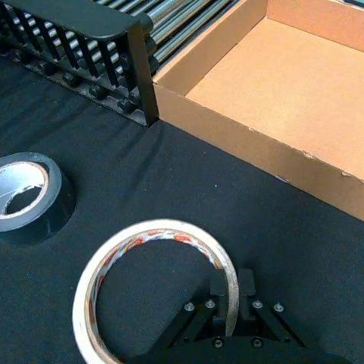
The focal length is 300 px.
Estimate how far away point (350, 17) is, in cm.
29.9
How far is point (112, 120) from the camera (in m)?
0.255
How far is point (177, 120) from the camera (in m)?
0.244
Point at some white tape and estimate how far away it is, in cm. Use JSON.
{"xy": [131, 238], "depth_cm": 19.3}
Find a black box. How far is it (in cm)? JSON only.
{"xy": [83, 19], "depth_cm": 18.1}
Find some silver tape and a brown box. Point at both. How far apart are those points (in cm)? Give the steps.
Silver tape: at (54, 200), depth: about 18.7 cm
Brown box: at (311, 91), depth: about 28.0 cm
Offset in the image plane: about 21.3 cm
Depth offset = 28.0 - 18.7 = 9.3 cm
Total distance = sqrt(offset in the image plane^2 + depth offset^2) = sqrt(21.3^2 + 9.3^2) = 23.2 cm
